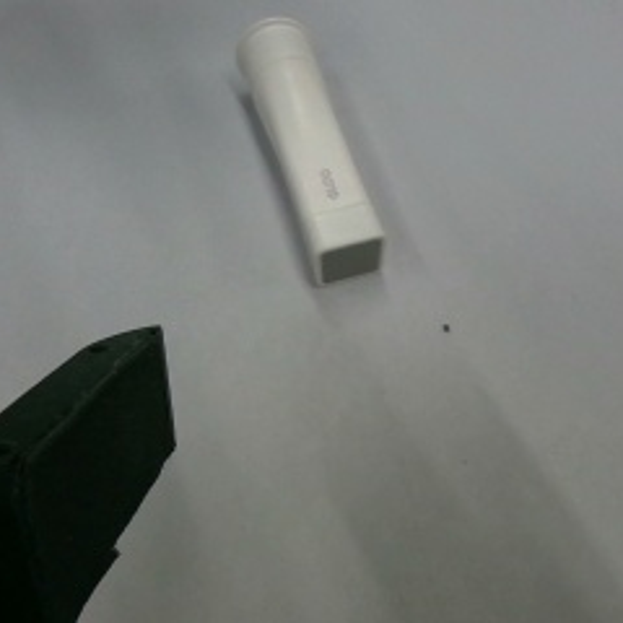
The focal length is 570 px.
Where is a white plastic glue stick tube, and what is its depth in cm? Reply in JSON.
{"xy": [341, 227], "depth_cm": 15.0}
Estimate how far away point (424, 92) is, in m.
0.21
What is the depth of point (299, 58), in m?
0.18
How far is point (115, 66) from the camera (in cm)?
20.9
